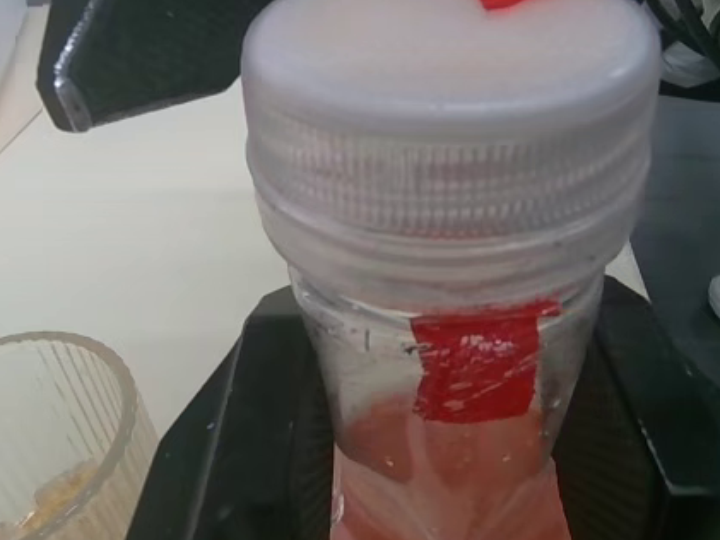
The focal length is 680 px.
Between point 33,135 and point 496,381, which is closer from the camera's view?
point 496,381

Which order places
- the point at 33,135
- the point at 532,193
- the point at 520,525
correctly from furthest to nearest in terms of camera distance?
the point at 33,135 → the point at 520,525 → the point at 532,193

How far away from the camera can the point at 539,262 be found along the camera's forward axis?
54mm

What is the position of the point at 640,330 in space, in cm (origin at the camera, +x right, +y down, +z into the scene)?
(2.8, 0.6, 6.8)

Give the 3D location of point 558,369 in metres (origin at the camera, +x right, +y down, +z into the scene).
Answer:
(0.019, 0.010, 0.065)

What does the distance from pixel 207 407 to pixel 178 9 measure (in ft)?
0.128

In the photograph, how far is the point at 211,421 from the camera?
2.51 inches

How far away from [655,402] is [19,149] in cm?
47.4

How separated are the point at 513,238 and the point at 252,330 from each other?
0.032 meters

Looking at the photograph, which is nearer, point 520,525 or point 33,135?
point 520,525

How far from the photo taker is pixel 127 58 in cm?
6.2

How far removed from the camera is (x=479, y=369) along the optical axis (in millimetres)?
59

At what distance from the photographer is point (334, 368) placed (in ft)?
0.222

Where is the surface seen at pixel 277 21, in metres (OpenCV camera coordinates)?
(-0.007, -0.021, 0.058)

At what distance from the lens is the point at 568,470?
7.5cm

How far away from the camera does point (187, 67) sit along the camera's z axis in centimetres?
6.9

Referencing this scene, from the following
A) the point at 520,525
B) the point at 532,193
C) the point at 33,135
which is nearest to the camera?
the point at 532,193

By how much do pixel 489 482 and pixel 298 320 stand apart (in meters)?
0.026

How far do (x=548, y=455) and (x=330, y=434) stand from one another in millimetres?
24

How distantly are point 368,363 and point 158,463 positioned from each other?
21 mm

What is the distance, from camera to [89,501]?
143 mm

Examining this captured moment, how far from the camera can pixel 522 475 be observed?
2.92 inches

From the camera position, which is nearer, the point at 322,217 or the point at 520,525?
the point at 322,217
